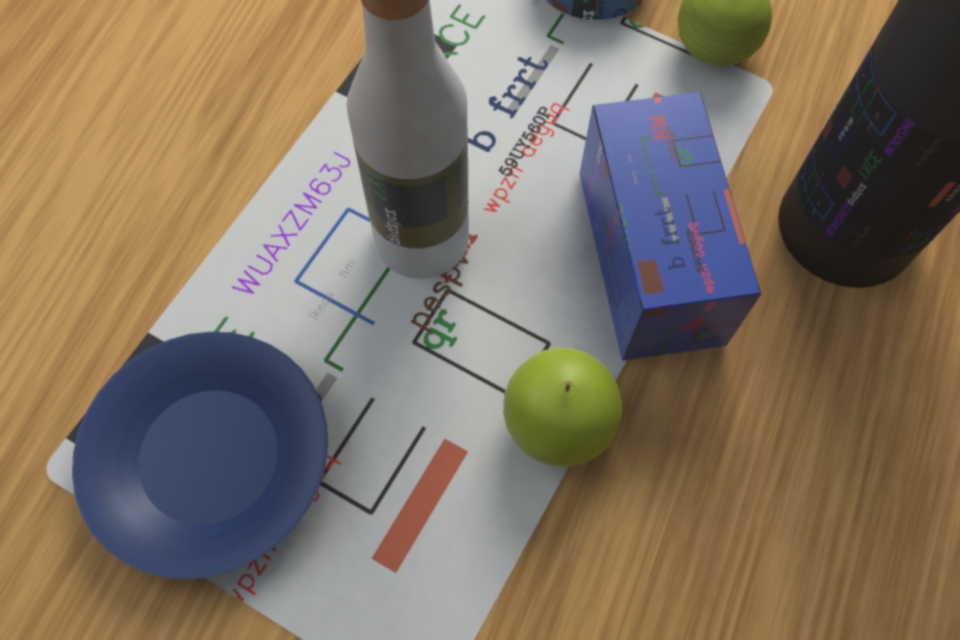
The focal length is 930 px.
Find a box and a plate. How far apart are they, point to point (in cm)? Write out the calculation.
Box: pixel (665, 227), depth ≈ 50.5 cm
Plate: pixel (200, 455), depth ≈ 52.6 cm
Gap across the image ≈ 28.9 cm
Depth gap = 52.6 - 50.5 = 2.1 cm
Total distance = √(gap across the image² + depth gap²) = √(28.9² + 2.1²) = 29.0 cm
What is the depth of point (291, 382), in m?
0.531
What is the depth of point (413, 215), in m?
0.503
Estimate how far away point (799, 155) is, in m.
0.614
